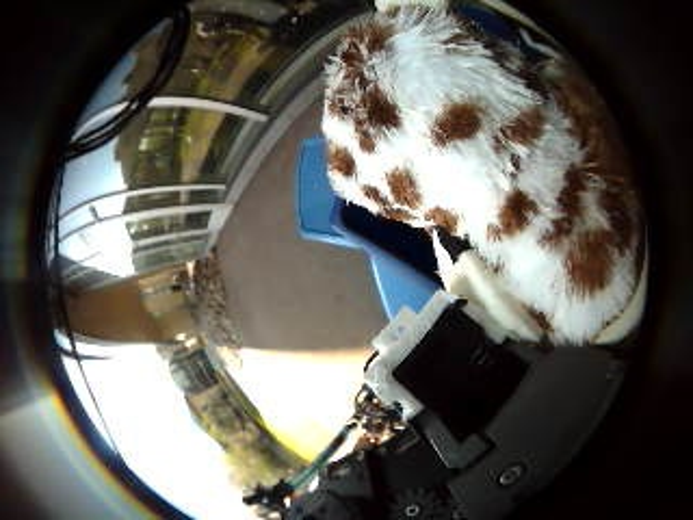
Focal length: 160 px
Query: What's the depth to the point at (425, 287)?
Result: 13.1 cm
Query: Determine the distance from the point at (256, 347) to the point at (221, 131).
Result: 360.4 cm
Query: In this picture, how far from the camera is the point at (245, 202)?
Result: 198.3 cm
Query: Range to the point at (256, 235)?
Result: 193.3 cm
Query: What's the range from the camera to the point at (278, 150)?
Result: 145.9 cm
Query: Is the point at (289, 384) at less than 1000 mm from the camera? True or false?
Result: false
